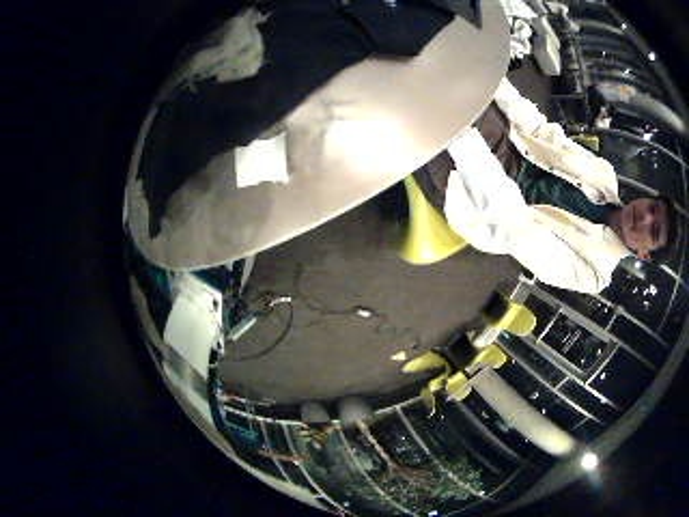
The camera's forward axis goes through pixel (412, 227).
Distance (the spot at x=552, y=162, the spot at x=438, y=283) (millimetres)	1288
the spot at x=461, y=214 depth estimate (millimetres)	466
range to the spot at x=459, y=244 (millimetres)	693
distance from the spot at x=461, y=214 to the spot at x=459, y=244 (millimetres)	260
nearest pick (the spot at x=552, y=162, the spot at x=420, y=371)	spot at x=552, y=162
